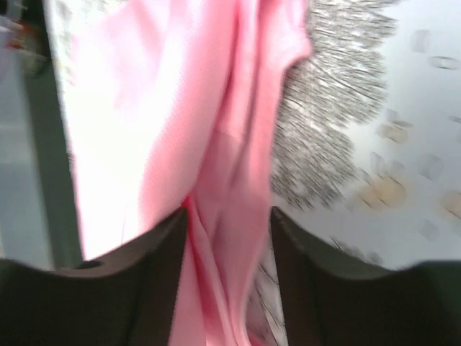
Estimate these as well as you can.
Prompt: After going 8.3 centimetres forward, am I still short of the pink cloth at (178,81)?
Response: No

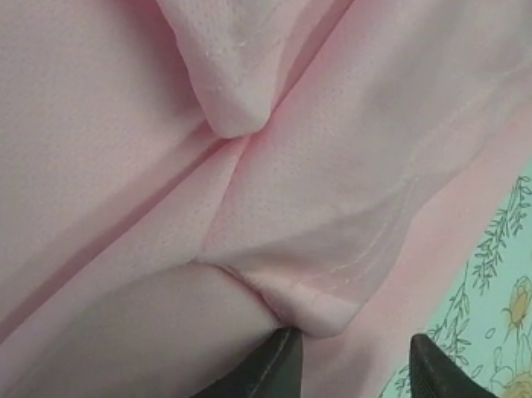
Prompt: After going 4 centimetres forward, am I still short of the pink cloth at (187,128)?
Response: No

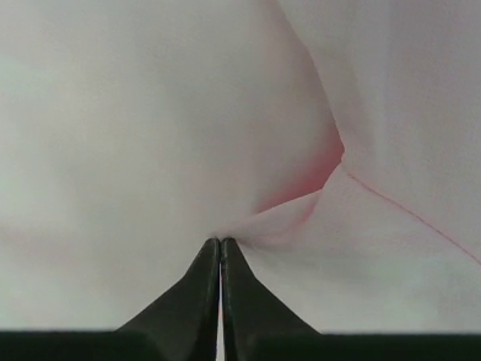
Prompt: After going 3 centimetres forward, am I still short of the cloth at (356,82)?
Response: Yes

